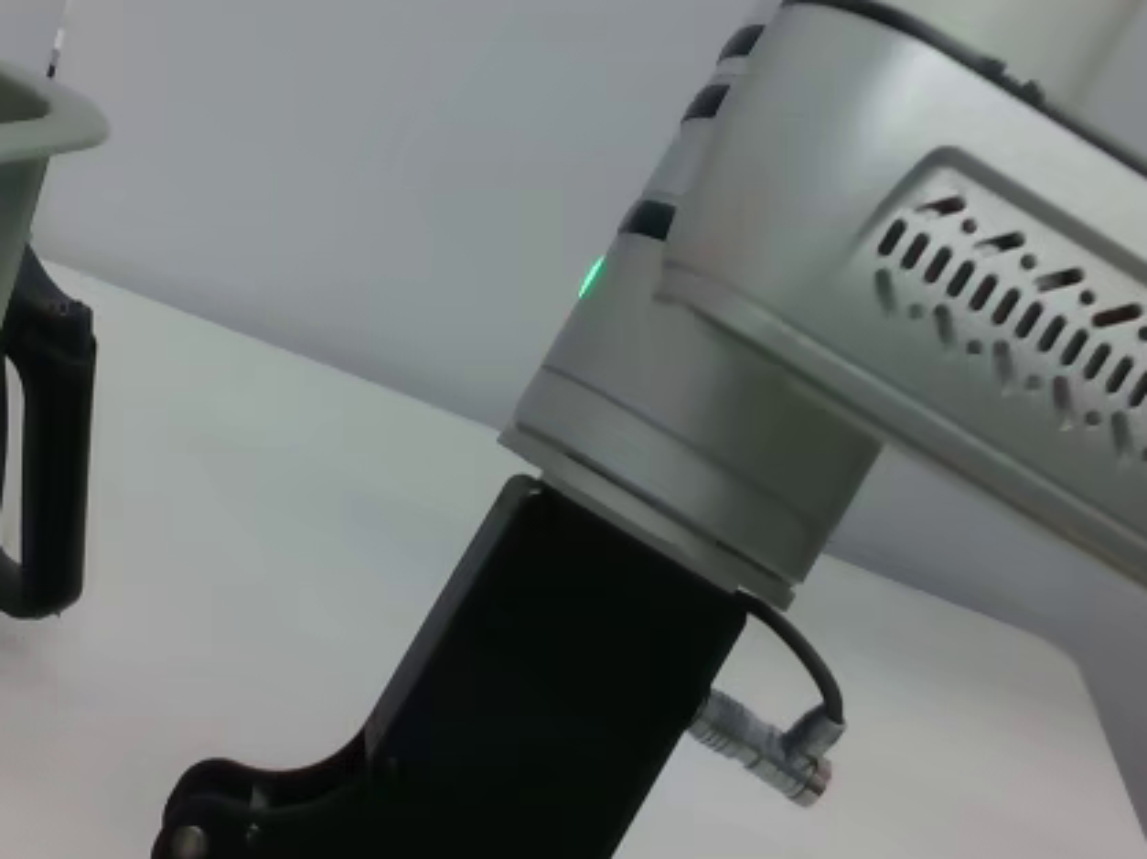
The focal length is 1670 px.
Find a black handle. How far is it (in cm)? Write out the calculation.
Pixel: (50, 327)
Edges: (6, 612), (59, 290)
Size in pixels = √((59 − 6)² + (612 − 290)²) = 326 px
Physical size ≈ 9.4 cm
Depth = focal length × physical size / size in pixels = 1670 × 9.4 / 326 = 48.2 cm
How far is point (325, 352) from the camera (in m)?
0.885
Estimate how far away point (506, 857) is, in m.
0.311
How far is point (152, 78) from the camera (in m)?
0.864
